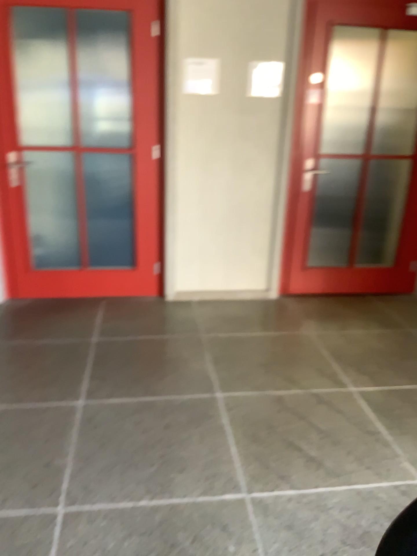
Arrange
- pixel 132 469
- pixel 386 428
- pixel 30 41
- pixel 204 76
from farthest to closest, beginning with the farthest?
pixel 30 41 > pixel 204 76 > pixel 386 428 > pixel 132 469

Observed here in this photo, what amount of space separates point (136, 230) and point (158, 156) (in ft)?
1.84

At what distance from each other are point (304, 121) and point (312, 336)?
1.56 m

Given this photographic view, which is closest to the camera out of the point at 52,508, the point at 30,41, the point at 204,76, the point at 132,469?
the point at 52,508

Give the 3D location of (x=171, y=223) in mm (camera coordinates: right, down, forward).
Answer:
(-278, -388, 3461)

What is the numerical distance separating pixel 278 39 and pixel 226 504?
2.84 meters

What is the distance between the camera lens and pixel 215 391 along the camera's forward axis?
2.49 metres

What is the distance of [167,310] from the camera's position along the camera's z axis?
344 cm

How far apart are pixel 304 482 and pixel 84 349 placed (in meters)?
1.54

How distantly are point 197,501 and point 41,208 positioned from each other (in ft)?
10.4

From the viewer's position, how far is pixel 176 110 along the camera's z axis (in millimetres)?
3215

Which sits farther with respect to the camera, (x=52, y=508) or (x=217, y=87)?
(x=217, y=87)

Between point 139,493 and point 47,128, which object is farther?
point 47,128

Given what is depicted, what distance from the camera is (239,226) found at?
3549mm

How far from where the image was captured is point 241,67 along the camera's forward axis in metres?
3.18

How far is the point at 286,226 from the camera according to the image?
366cm

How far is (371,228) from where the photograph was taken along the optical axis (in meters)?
4.15

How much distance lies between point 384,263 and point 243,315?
59.9 inches

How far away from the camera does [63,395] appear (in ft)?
7.84

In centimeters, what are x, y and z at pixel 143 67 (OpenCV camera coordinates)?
(-44, -140, 315)

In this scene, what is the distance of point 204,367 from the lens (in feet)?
8.87

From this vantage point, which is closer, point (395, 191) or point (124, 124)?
point (124, 124)

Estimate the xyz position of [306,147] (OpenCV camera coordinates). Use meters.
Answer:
(0.72, -0.96, 3.49)
